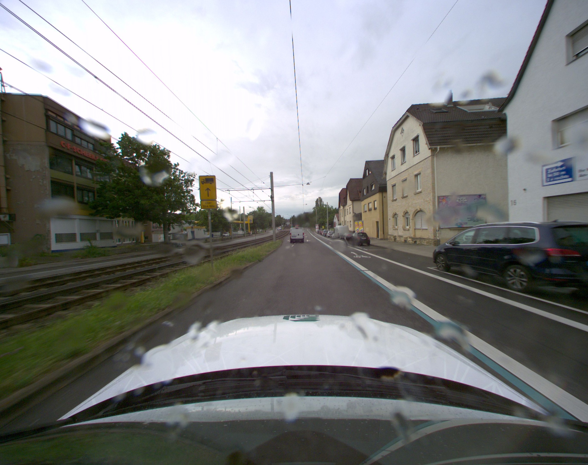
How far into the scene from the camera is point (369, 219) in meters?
36.2

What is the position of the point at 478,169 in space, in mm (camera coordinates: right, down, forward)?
(14177, -4770, 17305)

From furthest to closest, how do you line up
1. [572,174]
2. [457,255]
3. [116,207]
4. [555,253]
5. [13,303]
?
[116,207] > [572,174] > [457,255] > [13,303] > [555,253]

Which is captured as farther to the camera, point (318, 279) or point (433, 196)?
point (433, 196)

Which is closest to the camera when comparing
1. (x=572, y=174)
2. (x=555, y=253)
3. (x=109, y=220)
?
(x=555, y=253)

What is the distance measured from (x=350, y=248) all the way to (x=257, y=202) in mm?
14520

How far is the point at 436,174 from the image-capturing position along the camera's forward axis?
1739cm

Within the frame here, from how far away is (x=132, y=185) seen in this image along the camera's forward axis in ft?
93.3

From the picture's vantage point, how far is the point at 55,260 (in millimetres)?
18786

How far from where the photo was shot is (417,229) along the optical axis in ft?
68.5

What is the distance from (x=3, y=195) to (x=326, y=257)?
103 feet

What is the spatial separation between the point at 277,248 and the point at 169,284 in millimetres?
15430

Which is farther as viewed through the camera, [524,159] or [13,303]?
[524,159]

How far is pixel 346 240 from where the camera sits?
29.9 metres

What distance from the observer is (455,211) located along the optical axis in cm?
1740

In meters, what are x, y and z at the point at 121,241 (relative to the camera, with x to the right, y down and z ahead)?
(-32.70, 1.94, 40.60)

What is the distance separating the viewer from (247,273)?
834 centimetres

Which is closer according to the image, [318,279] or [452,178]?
[318,279]

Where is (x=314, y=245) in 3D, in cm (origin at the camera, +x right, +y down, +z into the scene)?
(194, 164, 2621)

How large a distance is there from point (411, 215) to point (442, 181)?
15.5 feet

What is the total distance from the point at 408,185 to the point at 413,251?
8725 millimetres

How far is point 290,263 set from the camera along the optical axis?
35.7ft

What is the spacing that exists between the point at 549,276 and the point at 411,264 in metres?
5.41
